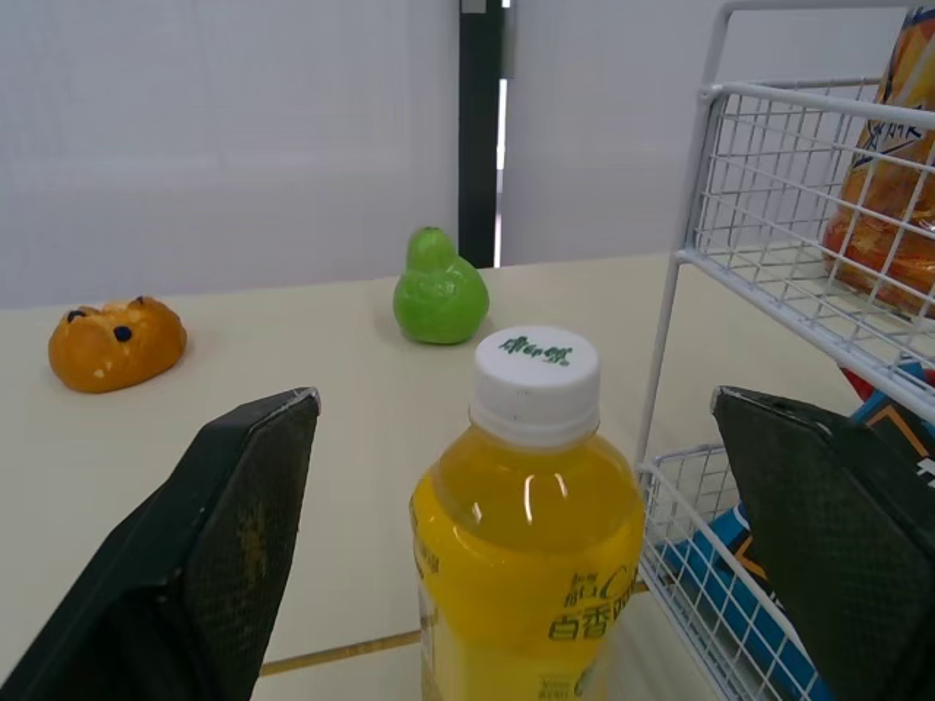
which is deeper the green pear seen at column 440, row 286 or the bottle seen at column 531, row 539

The green pear is deeper.

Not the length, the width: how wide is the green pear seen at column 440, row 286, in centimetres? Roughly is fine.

Best guess: 7 cm.

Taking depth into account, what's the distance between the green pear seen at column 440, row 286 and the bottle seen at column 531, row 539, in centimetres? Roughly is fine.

Approximately 31 cm.

